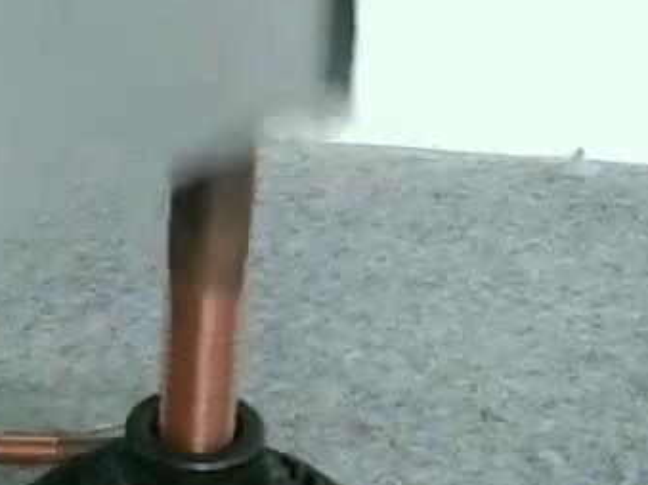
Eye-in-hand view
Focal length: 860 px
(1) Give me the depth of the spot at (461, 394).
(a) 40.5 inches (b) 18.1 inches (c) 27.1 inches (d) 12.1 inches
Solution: (d) 12.1 inches
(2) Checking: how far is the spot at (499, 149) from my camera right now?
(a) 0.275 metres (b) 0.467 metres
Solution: (b) 0.467 metres
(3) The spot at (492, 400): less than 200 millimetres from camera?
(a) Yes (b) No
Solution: (b) No
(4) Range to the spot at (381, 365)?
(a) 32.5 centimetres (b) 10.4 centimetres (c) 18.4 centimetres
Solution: (a) 32.5 centimetres
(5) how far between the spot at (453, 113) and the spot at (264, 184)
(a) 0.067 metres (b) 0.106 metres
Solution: (b) 0.106 metres
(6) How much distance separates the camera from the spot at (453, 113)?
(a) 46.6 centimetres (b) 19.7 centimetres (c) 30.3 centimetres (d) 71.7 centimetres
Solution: (a) 46.6 centimetres
